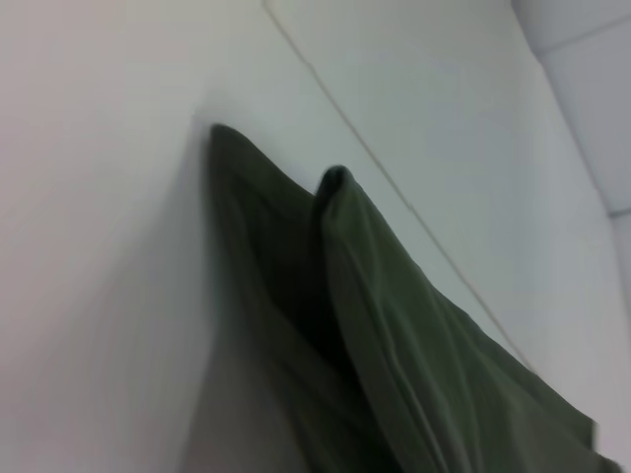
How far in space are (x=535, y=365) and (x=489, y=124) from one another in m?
0.232

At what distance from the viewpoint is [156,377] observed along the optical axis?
0.188 metres

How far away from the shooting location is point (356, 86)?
1.184 ft

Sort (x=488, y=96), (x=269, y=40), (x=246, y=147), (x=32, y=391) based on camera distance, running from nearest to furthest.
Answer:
(x=32, y=391)
(x=246, y=147)
(x=269, y=40)
(x=488, y=96)

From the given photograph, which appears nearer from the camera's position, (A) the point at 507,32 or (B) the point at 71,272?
(B) the point at 71,272

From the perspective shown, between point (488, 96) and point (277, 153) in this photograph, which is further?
point (488, 96)

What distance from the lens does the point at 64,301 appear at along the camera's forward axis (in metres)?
0.169

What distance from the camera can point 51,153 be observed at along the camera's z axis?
177 millimetres

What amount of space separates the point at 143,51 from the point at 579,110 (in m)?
0.913

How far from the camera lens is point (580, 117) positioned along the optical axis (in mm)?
983

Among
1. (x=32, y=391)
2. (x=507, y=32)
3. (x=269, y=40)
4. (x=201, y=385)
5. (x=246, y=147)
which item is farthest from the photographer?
(x=507, y=32)

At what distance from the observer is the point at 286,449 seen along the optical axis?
22.9cm

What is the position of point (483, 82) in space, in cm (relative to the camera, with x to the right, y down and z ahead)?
(17.5, -15.9, 60.6)

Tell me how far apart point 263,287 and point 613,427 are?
24.32 inches

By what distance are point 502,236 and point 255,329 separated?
0.358 meters

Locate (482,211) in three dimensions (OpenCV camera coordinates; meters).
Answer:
(0.145, -0.024, 0.503)

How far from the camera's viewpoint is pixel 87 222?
0.182 meters

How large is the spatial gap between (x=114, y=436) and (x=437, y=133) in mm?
353

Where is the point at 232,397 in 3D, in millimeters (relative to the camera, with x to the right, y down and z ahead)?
(-27, 56, 212)

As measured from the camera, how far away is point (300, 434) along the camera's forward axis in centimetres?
23.5

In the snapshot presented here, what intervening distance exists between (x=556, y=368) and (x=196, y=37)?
0.465 meters

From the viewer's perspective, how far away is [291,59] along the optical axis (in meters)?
0.306

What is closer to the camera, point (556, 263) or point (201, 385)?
point (201, 385)
